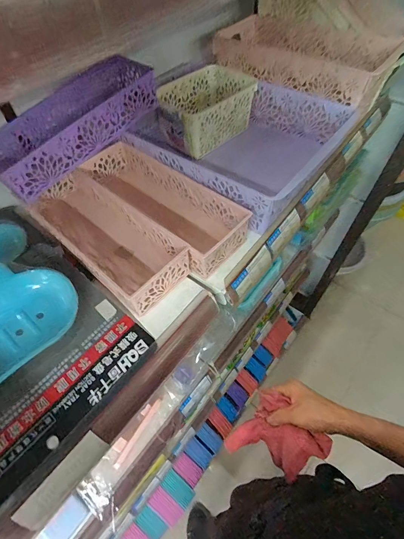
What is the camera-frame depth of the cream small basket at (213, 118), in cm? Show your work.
Edge pixels: (157, 90), (257, 90)
Actual span parallel to the image plane: about 17.5 cm
Span in the image = 257 - 157 = 100 px
Focal length: about 290 px
Distance from the camera = focal length * actual span / span in the image = 290 * 17.5 / 100 = 50.8 cm
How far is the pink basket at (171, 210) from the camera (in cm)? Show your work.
Edge pixels: (114, 143), (234, 253)
Actual span parallel to the image plane: about 22.6 cm
Span in the image = sqrt((234 - 114)^2 + (253 - 143)^2) = 163 px
Distance from the camera = focal length * actual span / span in the image = 290 * 22.6 / 163 = 40.2 cm
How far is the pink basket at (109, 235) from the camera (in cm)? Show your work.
Edge pixels: (66, 189), (170, 291)
Actual span parallel to the image plane: about 19.1 cm
Span in the image = sqrt((170 - 66)^2 + (291 - 189)^2) = 146 px
Distance from the camera = focal length * actual span / span in the image = 290 * 19.1 / 146 = 37.9 cm
